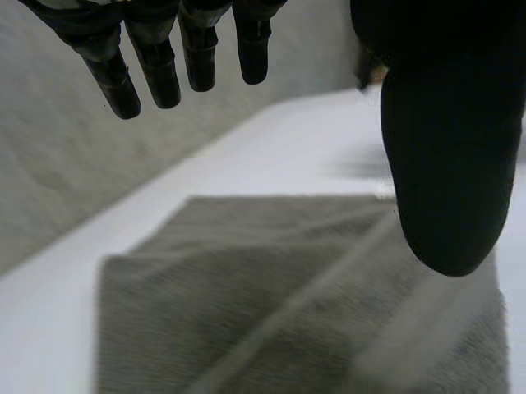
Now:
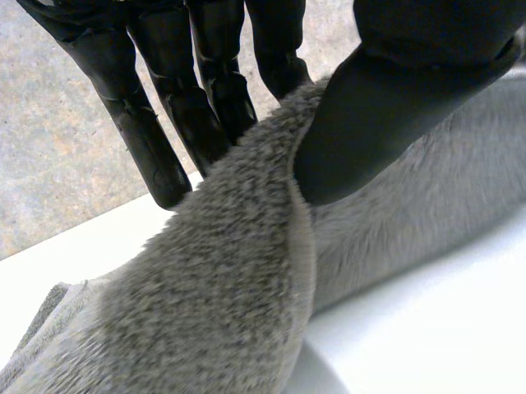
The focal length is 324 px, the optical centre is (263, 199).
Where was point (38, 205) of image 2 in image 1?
out of view
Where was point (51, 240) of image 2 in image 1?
out of view
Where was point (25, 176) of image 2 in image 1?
out of view
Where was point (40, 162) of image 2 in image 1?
out of view
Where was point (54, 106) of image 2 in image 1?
out of view
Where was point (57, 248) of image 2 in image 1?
out of view
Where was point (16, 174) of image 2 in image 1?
out of view
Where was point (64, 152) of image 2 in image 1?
out of view
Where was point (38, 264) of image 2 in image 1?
out of view
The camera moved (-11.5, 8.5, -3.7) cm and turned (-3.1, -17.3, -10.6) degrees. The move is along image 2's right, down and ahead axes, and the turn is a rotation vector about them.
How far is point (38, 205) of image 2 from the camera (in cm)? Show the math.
In image 1: out of view, so can't triangulate
Depth by eye ~ 60.8 cm
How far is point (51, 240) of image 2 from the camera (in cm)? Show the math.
In image 1: out of view, so can't triangulate
Depth by eye ~ 61.0 cm
